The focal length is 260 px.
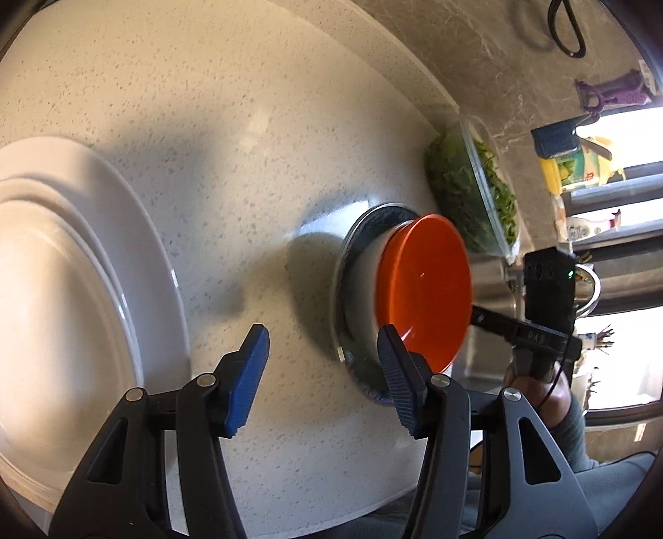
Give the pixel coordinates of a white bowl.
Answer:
(367,285)

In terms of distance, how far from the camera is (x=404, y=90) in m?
0.378

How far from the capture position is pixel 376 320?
5.65 inches

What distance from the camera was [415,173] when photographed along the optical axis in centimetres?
34.0

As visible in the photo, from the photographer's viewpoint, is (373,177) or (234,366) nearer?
(234,366)

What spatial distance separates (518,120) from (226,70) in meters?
0.541

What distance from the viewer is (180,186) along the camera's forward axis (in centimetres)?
13.4

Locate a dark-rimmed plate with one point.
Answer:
(352, 248)

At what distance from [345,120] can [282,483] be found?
351mm

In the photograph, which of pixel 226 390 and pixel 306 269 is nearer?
pixel 226 390

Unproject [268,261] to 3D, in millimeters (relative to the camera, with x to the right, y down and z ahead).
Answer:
(-42, -4, 170)

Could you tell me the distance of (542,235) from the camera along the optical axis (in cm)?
69.1

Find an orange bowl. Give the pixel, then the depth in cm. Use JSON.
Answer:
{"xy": [424, 285], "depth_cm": 20.4}

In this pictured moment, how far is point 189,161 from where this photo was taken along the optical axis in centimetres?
13.8

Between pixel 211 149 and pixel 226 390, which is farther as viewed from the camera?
pixel 211 149

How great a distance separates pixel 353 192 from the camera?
9.26 inches

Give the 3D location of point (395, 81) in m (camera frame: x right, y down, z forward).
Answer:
(0.120, -0.337, 0.360)

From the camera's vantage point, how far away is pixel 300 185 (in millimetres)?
194

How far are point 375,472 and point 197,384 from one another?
0.820 feet

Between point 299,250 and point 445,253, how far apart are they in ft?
0.385
